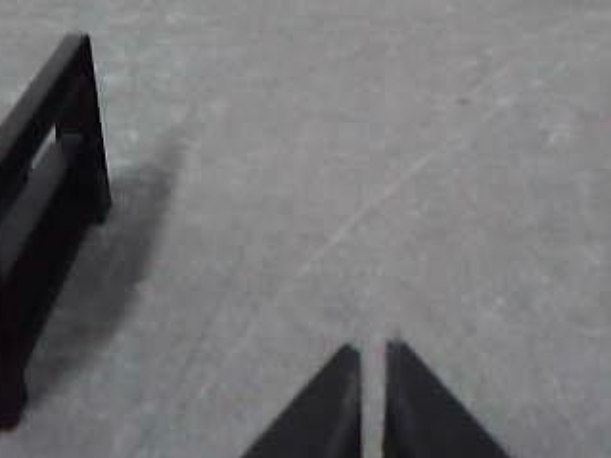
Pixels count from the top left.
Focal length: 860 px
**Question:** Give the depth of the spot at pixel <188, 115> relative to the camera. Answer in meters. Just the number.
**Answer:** 0.433

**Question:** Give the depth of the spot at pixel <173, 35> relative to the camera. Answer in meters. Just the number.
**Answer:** 0.511

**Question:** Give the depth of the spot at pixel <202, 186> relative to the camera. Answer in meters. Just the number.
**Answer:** 0.382

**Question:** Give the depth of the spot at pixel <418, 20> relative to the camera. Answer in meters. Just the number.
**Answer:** 0.539

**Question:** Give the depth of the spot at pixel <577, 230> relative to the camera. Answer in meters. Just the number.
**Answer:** 0.359

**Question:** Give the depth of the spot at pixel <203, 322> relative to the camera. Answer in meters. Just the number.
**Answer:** 0.313

